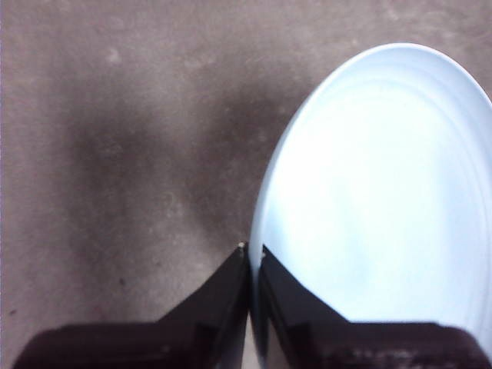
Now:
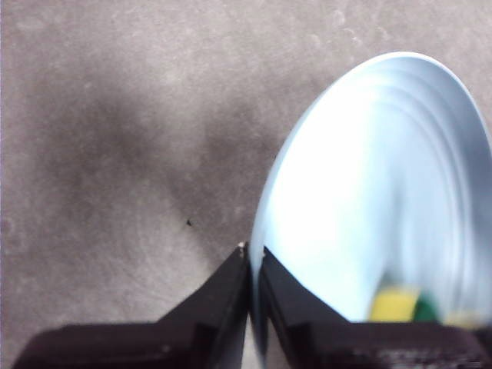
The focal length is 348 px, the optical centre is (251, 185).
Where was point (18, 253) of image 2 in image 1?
[176, 219]
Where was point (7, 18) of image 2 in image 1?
[176, 57]
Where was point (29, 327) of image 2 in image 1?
[179, 272]
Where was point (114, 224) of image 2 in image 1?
[238, 208]
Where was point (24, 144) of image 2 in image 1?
[184, 145]
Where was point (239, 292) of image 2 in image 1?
on the gripper
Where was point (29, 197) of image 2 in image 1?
[185, 181]
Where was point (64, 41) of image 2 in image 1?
[213, 77]
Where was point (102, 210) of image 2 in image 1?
[231, 197]
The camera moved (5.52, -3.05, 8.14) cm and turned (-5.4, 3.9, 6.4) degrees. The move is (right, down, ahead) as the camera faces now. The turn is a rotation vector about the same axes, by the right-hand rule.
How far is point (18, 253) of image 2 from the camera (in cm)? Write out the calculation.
Same point in image 1: (176, 219)
Lens distortion: small
Without the rotation = (176, 219) rotated by (5.4, -3.9, -6.4) degrees = (154, 196)
Shift in x = 154 - 18 = 136 px
Pixels from centre = 154 - 251 = -97 px
Depth = (focal length * move right - pixels from centre * move ahead) / shift = (348 * 5.52 - (-97) * 8.14) / 136 = (1920.96 - (-789.58)) / 136 = 2710.54 / 136 = 19.9 cm
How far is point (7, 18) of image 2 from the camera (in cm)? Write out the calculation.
Same point in image 1: (176, 57)
Lens distortion: small
Without the rotation = (176, 57) rotated by (5.4, -3.9, -6.4) degrees = (131, 27)
Shift in x = 131 - 7 = 124 px
Pixels from centre = 131 - 251 = -120 px
Depth = (focal length * move right - pixels from centre * move ahead) / shift = (348 * 5.52 - (-120) * 8.14) / 124 = (1920.96 - (-976.8)) / 124 = 2897.76 / 124 = 23.4 cm
